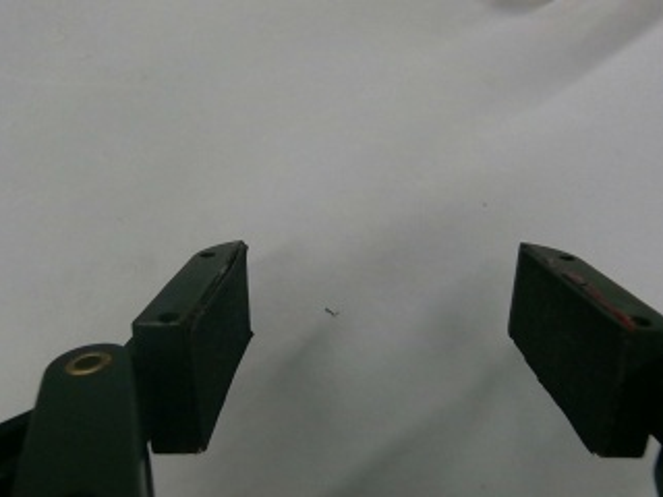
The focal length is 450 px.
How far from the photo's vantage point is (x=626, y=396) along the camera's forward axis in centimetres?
6.6

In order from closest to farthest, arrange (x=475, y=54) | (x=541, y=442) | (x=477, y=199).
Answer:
1. (x=541, y=442)
2. (x=477, y=199)
3. (x=475, y=54)

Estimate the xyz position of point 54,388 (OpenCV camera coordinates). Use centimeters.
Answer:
(-3.8, 1.9, 6.2)

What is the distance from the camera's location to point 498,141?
0.140 metres

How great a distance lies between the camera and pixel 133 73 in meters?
0.177

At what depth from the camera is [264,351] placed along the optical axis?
0.402 ft

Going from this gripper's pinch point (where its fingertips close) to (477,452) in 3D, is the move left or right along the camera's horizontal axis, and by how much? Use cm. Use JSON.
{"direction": "right", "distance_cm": 2.3}

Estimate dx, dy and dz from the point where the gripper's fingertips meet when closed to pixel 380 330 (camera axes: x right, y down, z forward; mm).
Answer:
(2, 14, 7)

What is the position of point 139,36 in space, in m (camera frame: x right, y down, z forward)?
(-0.079, -0.088, 0.186)

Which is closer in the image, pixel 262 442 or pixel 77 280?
pixel 262 442

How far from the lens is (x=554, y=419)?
0.105 metres

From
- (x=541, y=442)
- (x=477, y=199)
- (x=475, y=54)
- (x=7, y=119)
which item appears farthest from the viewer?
(x=7, y=119)

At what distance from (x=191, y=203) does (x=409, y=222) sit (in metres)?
0.070

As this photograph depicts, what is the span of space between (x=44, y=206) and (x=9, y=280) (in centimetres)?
2.8

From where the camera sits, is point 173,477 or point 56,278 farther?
point 56,278

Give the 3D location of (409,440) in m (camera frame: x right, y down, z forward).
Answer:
(0.019, 0.046, 0.108)

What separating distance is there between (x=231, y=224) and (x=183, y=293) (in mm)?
67

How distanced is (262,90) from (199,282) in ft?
0.344

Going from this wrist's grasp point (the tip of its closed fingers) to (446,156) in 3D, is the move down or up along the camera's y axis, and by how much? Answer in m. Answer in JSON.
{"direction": "up", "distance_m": 0.036}

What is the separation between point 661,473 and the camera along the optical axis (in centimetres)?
6.3

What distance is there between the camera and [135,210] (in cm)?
14.9

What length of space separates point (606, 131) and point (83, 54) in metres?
0.198

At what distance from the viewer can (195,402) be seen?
0.229 ft

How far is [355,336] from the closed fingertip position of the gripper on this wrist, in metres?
0.018

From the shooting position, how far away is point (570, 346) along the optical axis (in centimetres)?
7.6

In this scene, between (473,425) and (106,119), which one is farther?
(106,119)

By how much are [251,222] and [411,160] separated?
0.054 m
